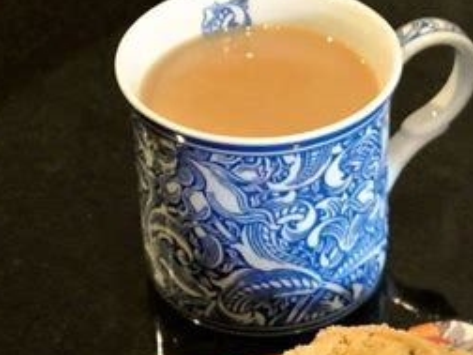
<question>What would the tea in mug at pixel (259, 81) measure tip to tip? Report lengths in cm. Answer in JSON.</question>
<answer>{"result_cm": 6.8}</answer>
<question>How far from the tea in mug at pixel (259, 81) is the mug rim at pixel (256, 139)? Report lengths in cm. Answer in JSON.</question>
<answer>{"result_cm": 4.4}</answer>
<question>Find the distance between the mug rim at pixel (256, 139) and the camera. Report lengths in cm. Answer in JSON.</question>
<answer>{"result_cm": 63.2}</answer>
